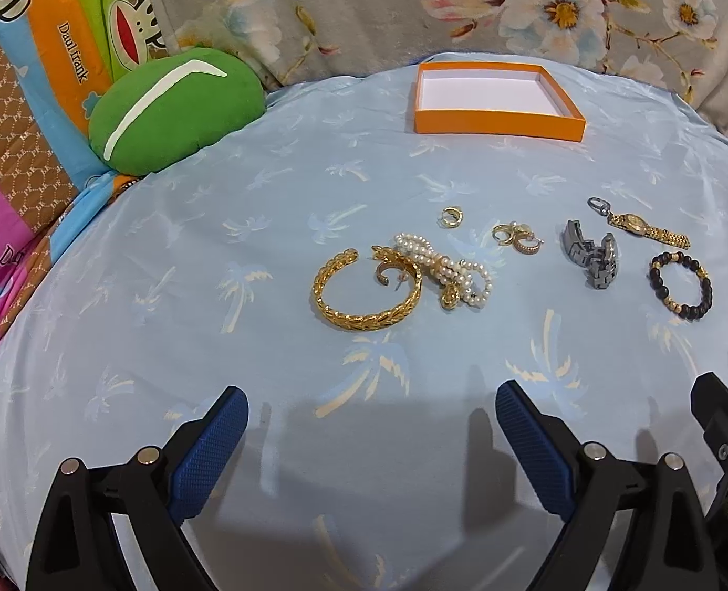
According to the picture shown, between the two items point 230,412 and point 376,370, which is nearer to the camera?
point 230,412

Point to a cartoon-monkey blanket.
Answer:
(28, 126)

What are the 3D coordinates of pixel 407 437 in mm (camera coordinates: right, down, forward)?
(18, 58, 123)

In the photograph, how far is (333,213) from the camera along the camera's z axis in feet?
0.799

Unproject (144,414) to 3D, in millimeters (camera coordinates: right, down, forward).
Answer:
(-125, 68, 143)

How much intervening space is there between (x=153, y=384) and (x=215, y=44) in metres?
0.711

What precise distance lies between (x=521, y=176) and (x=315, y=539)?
0.967 ft

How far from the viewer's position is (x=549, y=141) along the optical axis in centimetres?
29.5

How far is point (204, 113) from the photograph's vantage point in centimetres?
45.9

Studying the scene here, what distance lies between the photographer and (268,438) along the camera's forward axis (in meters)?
0.130

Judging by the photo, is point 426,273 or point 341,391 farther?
point 426,273

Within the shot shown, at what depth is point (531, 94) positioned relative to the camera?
0.379 metres

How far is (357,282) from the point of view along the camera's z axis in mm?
187

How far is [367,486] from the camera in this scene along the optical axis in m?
0.111

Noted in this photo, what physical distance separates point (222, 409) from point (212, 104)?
0.578 m

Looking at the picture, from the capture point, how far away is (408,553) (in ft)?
0.293

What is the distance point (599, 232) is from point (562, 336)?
0.106 metres
